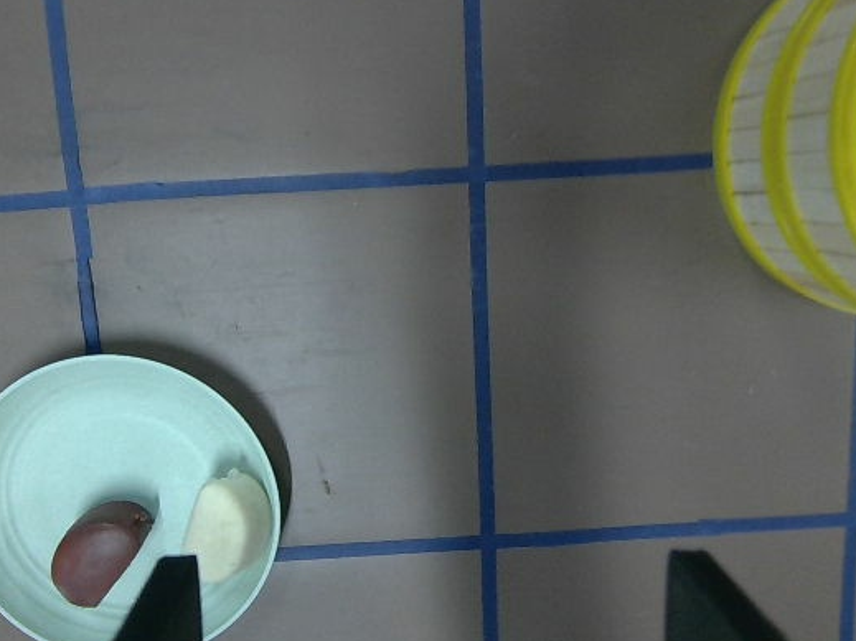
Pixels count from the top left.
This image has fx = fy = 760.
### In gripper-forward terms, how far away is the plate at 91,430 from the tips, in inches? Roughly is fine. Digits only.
12

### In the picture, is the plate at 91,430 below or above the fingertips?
above

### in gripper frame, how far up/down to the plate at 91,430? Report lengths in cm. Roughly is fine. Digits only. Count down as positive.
6

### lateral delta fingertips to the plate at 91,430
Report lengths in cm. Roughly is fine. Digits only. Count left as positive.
19

